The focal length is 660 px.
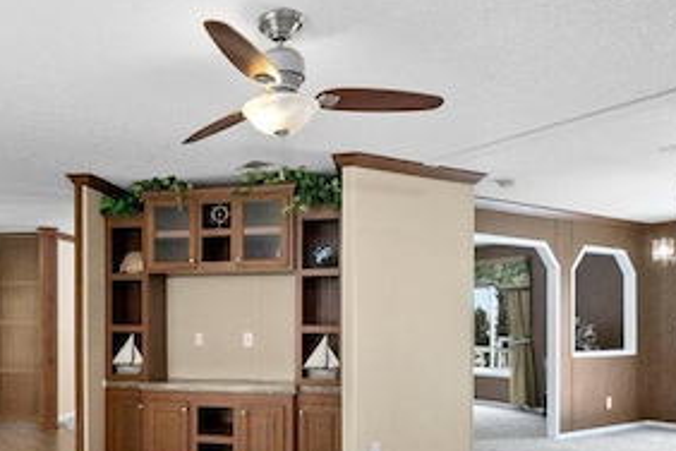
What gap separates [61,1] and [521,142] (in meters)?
3.28

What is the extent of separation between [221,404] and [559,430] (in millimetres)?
4435

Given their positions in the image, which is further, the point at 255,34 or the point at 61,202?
the point at 61,202

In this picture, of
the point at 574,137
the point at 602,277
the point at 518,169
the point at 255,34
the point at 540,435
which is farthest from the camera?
the point at 602,277

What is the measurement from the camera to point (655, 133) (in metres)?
4.83

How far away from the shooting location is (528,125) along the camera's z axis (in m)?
4.51

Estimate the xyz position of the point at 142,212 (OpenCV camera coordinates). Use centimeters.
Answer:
(-173, -11, 569)

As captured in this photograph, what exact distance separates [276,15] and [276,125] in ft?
1.34

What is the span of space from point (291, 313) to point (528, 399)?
575 cm

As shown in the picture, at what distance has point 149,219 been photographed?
5566 mm

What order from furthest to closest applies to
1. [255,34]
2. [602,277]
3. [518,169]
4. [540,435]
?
1. [602,277]
2. [540,435]
3. [518,169]
4. [255,34]

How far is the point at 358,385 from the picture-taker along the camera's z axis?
491cm

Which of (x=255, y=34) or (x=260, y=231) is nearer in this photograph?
(x=255, y=34)

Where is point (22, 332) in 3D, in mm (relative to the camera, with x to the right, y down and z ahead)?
(-4199, 1401, 8142)

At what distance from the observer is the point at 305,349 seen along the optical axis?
5.57m

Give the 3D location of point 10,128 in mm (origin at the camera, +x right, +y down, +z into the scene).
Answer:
(-2055, -606, 3994)

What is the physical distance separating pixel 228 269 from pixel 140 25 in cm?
298

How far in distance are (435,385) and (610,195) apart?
2891mm

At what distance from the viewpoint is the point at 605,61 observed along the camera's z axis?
11.4 ft

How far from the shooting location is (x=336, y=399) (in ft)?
16.8

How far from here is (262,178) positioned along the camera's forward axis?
544 cm

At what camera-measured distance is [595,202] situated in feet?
24.6

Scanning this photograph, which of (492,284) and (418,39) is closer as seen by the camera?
(418,39)
